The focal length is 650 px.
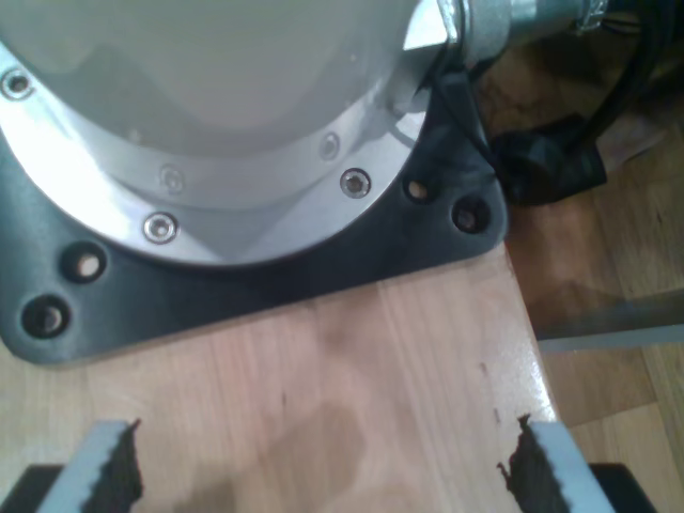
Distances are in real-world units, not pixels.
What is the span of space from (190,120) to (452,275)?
10.6 centimetres

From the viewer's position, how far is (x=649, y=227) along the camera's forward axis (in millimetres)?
1010

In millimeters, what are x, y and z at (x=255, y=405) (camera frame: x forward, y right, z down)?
(184, -25, 41)

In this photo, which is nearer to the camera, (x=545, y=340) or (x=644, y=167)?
(x=545, y=340)

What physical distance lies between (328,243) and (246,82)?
0.285 ft

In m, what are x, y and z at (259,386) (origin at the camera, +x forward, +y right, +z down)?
(0.185, -0.024, 0.035)

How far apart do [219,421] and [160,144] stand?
8.6cm

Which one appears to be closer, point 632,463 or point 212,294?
point 212,294

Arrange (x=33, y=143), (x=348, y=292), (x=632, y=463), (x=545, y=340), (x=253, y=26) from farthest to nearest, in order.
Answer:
(x=632, y=463) > (x=545, y=340) > (x=348, y=292) > (x=33, y=143) > (x=253, y=26)

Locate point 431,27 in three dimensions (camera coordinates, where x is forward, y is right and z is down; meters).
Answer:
(0.153, 0.020, -0.055)

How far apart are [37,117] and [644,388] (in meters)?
0.970

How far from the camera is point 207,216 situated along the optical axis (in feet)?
0.574

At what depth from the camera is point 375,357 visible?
0.191m

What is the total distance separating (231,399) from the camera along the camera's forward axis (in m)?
0.183

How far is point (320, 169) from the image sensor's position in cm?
17.2

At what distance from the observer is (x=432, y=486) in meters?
0.187

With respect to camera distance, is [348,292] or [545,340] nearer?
[348,292]

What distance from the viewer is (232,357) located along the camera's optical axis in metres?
0.185

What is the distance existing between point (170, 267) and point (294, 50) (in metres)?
0.097

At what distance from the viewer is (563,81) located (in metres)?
1.057

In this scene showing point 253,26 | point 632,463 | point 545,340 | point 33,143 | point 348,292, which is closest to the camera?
point 253,26

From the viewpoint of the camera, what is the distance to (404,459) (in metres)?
0.187

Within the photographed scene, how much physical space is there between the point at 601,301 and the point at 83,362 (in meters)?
0.927
